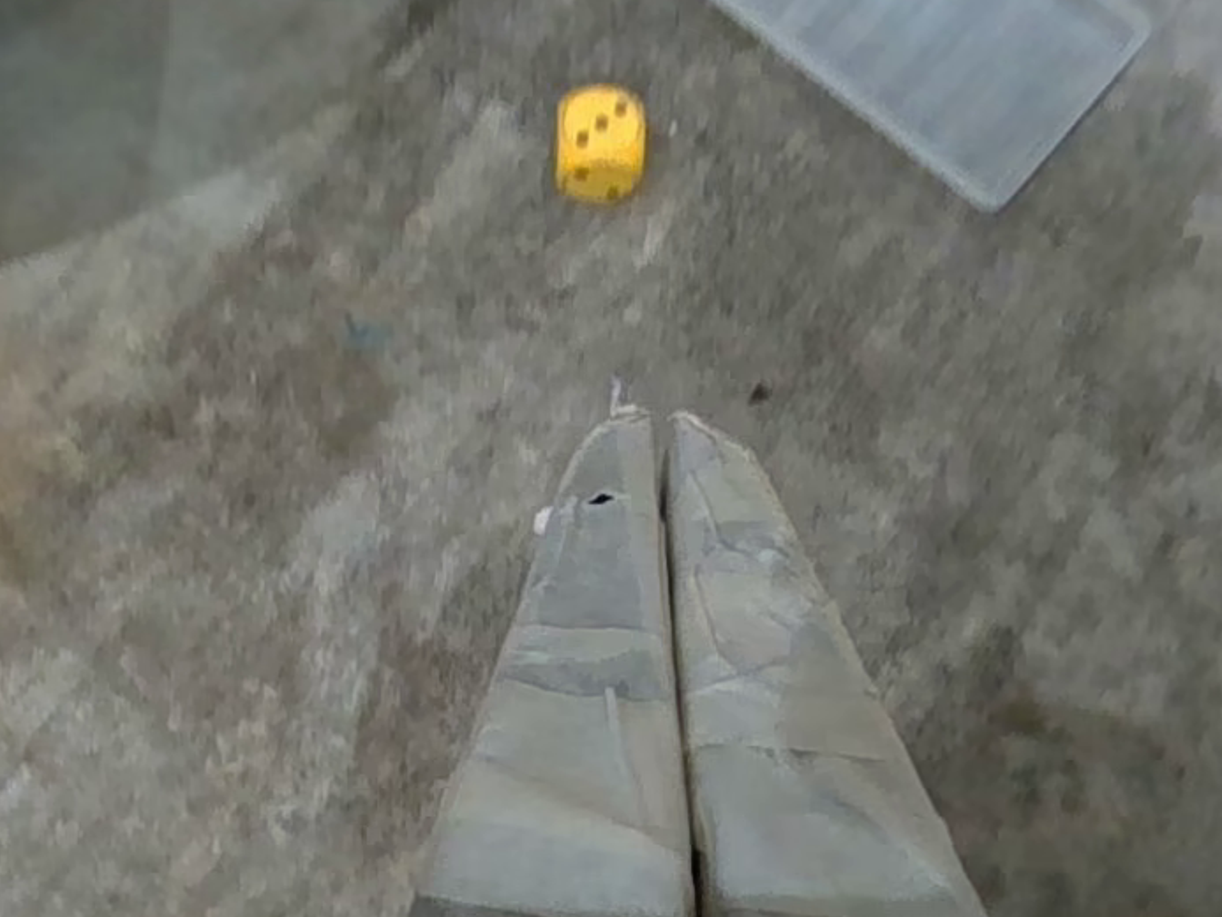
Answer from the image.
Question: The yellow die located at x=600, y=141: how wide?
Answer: ~5.3 centimetres

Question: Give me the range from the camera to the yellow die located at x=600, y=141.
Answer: ~64.8 centimetres

